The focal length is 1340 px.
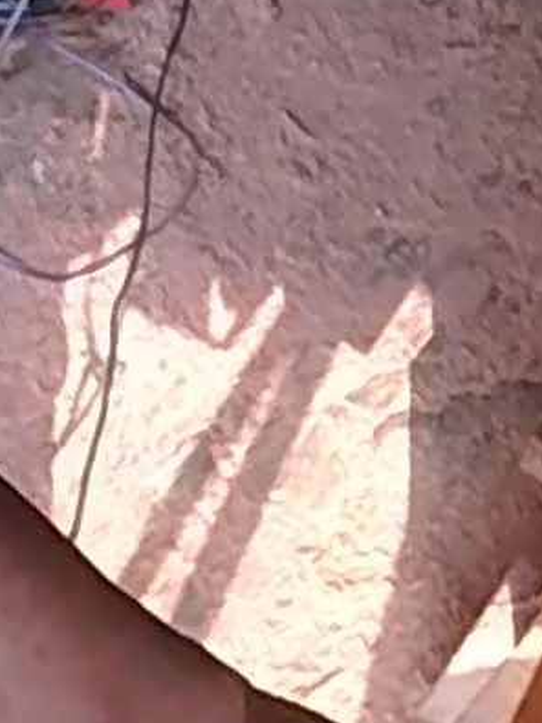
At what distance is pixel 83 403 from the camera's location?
141.4 centimetres

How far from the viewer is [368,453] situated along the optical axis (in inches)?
55.39

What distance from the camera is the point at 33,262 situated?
148.2 centimetres

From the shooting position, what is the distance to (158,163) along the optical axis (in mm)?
1519

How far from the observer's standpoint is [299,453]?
1.406 metres

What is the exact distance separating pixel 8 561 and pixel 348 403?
3.469ft

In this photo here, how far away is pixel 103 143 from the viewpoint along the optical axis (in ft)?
4.991

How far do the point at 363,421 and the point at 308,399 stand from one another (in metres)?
0.062

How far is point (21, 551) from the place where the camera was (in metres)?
0.384

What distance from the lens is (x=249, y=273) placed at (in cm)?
148.7

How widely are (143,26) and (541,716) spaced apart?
123.2cm

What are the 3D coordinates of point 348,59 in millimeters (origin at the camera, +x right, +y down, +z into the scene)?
(93, -364, 1584)

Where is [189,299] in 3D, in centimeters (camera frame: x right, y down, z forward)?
(-8.9, -6.9, 146.9)

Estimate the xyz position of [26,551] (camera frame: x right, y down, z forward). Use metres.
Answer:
(-0.067, 0.052, 0.386)

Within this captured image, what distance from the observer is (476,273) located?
149.5 cm
